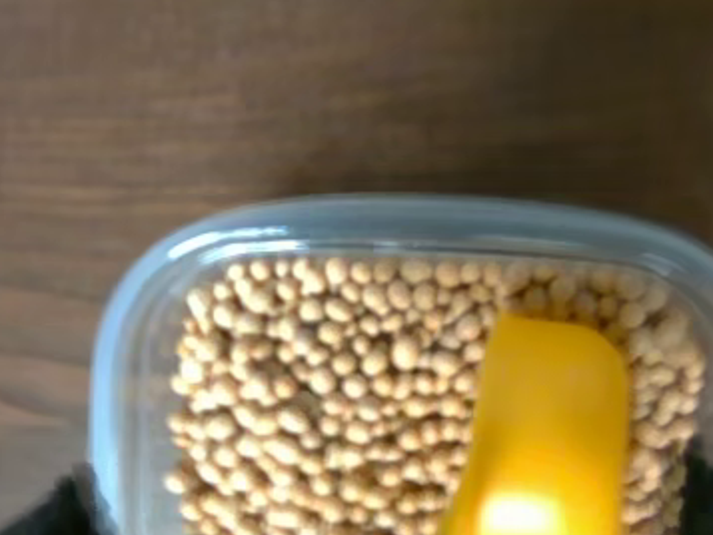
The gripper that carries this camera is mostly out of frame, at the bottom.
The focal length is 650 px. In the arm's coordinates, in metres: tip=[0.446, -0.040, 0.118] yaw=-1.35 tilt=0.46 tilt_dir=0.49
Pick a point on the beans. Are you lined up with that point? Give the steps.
Beans: pixel (314, 418)
Where the gripper would land: (404, 433)
Gap right in the picture ~ -0.023 m
Gap up in the picture ~ 0.004 m
Picture right, in the arm's axes = (cos(yaw), sin(yaw)) = (cos(-1.35), sin(-1.35)) = (0.219, -0.976)
Picture up, in the arm's axes = (-sin(yaw), cos(yaw)) = (0.976, 0.219)
Move = gap right * picture right + gap up * picture up = -0.023 * (0.219, -0.976) + 0.004 * (0.976, 0.219) = (-0.001, 0.023) m
Goal = tip + move = (0.446, -0.040) + (-0.001, 0.023) = (0.445, -0.017) m
Distance to move = sqrt((-0.001)**2 + 0.023**2) = 0.023 m
Lined up (within 0.02 m)? 0.023 >= 0.02, so no
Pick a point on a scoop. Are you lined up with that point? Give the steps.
Scoop: pixel (546, 462)
Where the gripper would land: (404, 433)
Gap right in the picture ~ 0.033 m
Gap up in the picture ~ -0.001 m
Picture right, in the arm's axes = (cos(yaw), sin(yaw)) = (cos(-1.35), sin(-1.35)) = (0.219, -0.976)
Picture up, in the arm's axes = (-sin(yaw), cos(yaw)) = (0.976, 0.219)
Move = gap right * picture right + gap up * picture up = 0.033 * (0.219, -0.976) + (-0.001) * (0.976, 0.219) = (0.006, -0.032) m
Goal = tip + move = (0.446, -0.040) + (0.006, -0.032) = (0.452, -0.072) m
Distance to move = sqrt(0.006**2 + (-0.032)**2) = 0.033 m
Lined up (within 0.02 m)? 0.033 >= 0.02, so no
